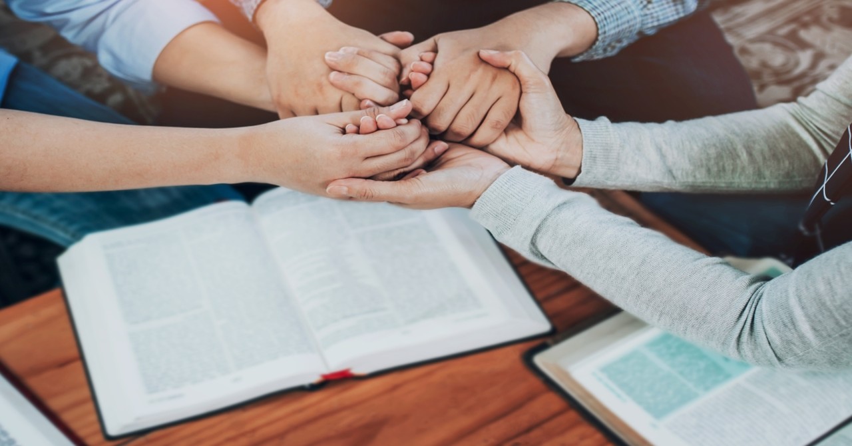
The overall length of the open book lying flat located at <280, 301> works out to 0.28m.
